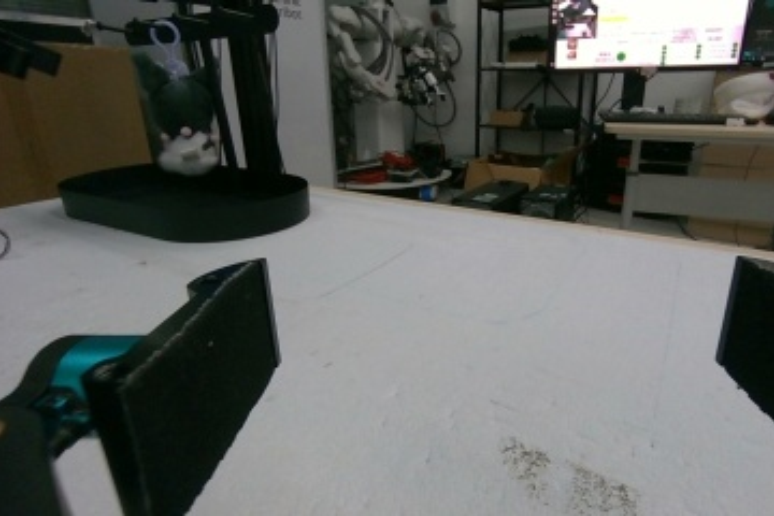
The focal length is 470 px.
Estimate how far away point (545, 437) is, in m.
0.19
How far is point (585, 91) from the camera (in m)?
2.99
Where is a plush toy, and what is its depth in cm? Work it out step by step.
Position in the image: (179, 99)
Endpoints: (171, 66), (194, 176)
Apparent size = √((194 − 171)² + (176 − 66)²) = 112 px
Actual size ≈ 11.5 cm
Depth = focal length × actual size ÷ apparent size = 470 × 11.5 ÷ 112 = 48.3 cm
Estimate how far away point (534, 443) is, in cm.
18.3
